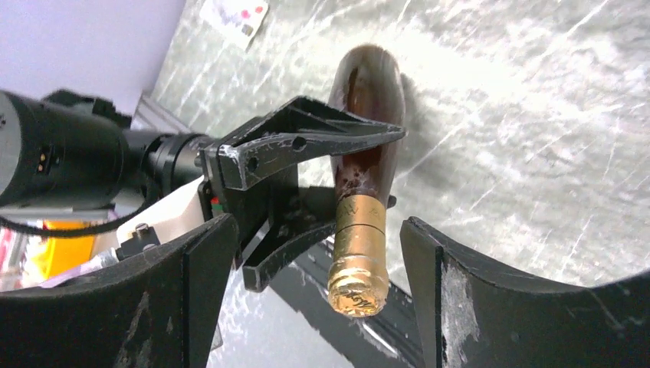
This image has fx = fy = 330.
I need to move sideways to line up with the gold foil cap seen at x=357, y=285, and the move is 1.8 cm right.
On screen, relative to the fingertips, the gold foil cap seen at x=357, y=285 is lower.
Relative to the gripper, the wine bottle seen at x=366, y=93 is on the right.
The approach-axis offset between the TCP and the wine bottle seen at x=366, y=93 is 14.9 cm.
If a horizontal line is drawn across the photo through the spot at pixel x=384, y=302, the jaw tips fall above it.
